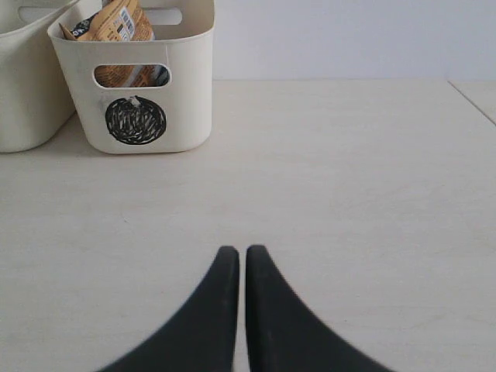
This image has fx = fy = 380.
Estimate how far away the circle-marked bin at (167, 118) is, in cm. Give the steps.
Actual size ≈ 15.7 cm
Edges: (66, 77), (211, 77)
Size in pixels = 211 - 66 = 145 px
Distance from the camera = focal length · actual size / size in pixels = 380 · 15.7 / 145 = 41.1 cm
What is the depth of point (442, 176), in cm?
43.8
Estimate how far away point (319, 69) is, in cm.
65.2
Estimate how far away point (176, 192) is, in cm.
41.4
